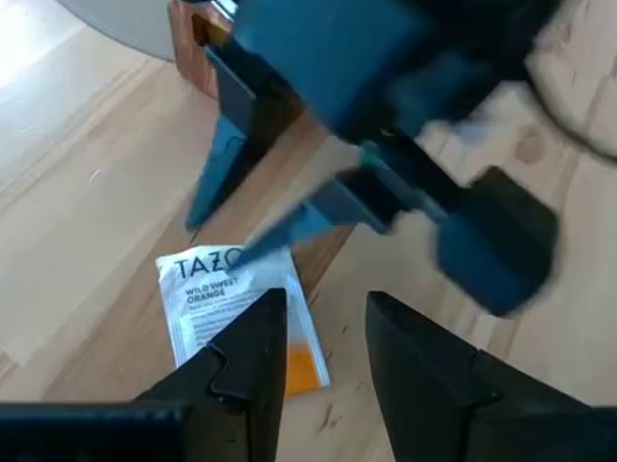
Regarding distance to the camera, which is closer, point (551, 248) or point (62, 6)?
point (551, 248)

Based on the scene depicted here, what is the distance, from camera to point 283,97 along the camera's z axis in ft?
0.591

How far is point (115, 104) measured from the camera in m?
0.270

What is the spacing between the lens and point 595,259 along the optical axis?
26.2 cm

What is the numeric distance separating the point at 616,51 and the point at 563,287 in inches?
8.72

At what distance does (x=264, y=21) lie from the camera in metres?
0.115

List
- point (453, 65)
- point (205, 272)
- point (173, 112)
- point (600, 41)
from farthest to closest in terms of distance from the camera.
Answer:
point (600, 41)
point (173, 112)
point (205, 272)
point (453, 65)

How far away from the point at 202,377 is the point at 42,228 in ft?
0.672

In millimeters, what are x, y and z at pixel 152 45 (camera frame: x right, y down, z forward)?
(-103, -123, 296)

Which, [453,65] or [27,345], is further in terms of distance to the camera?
[27,345]

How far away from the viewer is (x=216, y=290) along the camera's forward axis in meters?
0.221

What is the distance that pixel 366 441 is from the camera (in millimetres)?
201

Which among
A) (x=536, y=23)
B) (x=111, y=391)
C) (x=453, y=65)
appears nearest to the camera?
(x=453, y=65)

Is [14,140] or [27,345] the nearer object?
[27,345]

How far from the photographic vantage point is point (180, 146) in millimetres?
262

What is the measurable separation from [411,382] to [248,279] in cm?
15.5

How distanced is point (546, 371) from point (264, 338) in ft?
0.666

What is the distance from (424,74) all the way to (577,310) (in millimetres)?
198

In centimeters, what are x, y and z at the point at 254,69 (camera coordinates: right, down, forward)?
(-2.0, -6.0, 16.8)

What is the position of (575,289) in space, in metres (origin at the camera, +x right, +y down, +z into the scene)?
(0.146, 0.032, 0.252)

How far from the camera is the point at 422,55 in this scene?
0.342 ft

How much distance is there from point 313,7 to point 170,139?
0.176 meters

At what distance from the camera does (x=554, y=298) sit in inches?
9.74
